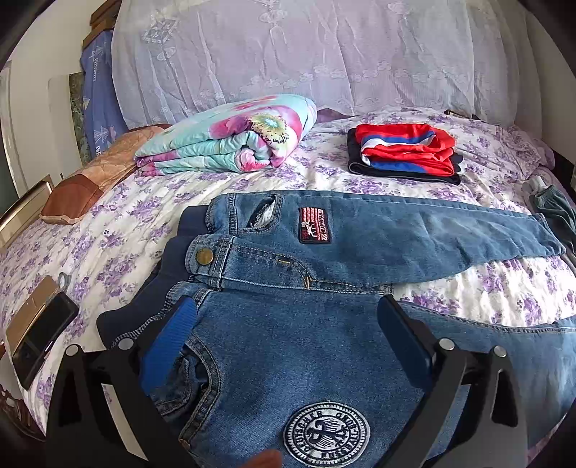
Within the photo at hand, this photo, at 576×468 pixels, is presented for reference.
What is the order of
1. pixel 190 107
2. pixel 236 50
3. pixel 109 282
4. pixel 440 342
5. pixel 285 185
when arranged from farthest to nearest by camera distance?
1. pixel 190 107
2. pixel 236 50
3. pixel 285 185
4. pixel 109 282
5. pixel 440 342

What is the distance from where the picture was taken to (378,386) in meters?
0.118

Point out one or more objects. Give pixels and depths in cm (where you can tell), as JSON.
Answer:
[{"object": "round white badge", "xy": [326, 434]}, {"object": "folded flowered quilt", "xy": [230, 140], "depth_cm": 41.6}, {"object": "phone", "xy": [41, 340]}, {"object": "flowered bed", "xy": [252, 180], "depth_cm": 38.6}, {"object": "brown pillow", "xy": [94, 176]}]

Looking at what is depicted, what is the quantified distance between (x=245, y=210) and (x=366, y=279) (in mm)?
160

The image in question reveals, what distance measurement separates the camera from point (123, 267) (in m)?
0.238

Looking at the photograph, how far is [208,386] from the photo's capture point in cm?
11.4

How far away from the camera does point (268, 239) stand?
0.233 m

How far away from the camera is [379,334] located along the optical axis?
5.75 inches

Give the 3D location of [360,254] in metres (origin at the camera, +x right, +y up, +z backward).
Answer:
(0.077, -0.019, -0.222)

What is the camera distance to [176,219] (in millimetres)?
309

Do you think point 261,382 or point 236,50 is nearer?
point 261,382

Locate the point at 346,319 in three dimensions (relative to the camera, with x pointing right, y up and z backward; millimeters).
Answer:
(48, -66, -162)

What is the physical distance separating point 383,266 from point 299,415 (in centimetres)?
14.5

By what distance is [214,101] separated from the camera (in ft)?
2.374

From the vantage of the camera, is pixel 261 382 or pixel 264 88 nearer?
pixel 261 382

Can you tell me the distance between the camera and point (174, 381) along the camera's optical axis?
4.44 inches

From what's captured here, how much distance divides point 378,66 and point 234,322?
80.1cm

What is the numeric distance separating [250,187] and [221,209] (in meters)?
0.121
